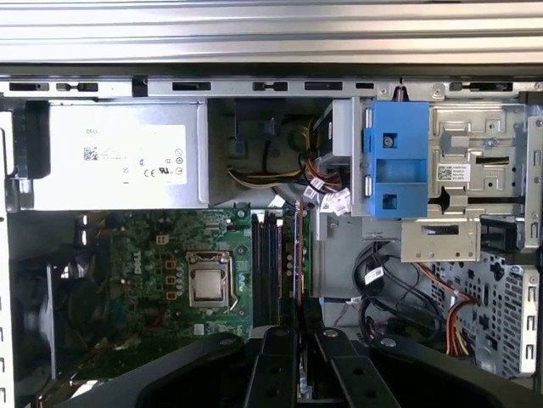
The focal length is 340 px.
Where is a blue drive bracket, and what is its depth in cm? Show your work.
Location: (394, 144)
Edges: (396, 102), (396, 218)
Size in pixels = 218 - 102 = 116 px
True size ≈ 8.1 cm
Depth = focal length * true size / size in pixels = 340 * 8.1 / 116 = 23.7 cm
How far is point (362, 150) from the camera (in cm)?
24.5
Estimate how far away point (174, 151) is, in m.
0.24
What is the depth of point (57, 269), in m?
0.26
